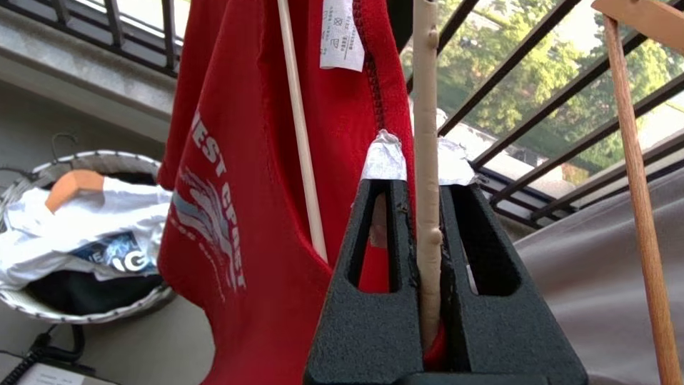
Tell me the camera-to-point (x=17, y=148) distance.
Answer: 52.3 in
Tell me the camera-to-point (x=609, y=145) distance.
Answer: 37.3 in
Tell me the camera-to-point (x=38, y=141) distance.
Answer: 52.9 in
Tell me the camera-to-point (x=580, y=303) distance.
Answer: 20.1 in
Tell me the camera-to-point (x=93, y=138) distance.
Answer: 54.1 in
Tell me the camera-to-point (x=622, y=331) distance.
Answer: 17.4 in
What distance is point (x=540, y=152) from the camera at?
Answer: 41.7 in
